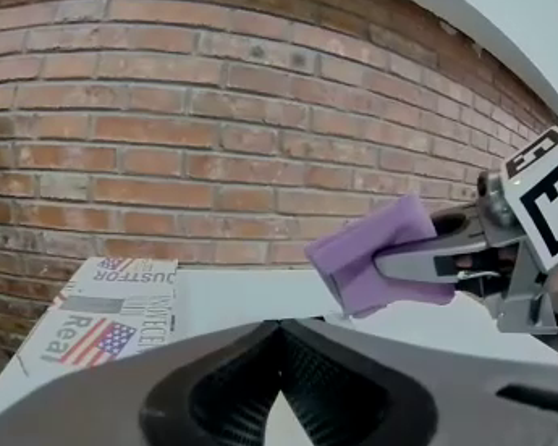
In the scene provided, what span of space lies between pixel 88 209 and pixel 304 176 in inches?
17.63

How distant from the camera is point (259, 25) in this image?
0.394 metres

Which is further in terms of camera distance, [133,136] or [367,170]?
[367,170]

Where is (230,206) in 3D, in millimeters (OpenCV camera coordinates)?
(-98, -34, 485)

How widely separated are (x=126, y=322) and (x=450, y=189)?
0.843m

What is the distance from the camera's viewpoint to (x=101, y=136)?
0.377 meters

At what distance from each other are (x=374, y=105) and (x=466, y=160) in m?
0.405

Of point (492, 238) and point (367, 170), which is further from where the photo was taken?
point (367, 170)

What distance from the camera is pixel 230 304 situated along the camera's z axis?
0.404 meters

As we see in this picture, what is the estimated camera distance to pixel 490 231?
0.154 meters

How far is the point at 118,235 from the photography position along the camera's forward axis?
436 mm

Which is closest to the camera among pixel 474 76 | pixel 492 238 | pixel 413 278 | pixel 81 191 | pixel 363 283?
pixel 492 238

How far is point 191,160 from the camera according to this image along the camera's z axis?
43.8 cm

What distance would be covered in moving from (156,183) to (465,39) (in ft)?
3.136

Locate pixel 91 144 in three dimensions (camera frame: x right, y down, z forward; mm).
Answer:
(-352, -142, 375)

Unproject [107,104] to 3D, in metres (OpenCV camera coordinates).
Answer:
(-0.318, -0.215, 0.364)

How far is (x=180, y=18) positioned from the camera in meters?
0.352

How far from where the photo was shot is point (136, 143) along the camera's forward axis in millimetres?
400

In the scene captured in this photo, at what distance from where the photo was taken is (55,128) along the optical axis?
13.55 inches

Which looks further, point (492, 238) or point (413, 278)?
point (413, 278)

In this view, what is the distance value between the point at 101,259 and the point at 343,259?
423 mm

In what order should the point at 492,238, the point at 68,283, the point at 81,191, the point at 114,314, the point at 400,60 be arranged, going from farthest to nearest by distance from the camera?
the point at 400,60 → the point at 81,191 → the point at 68,283 → the point at 114,314 → the point at 492,238

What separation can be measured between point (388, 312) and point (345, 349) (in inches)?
15.84
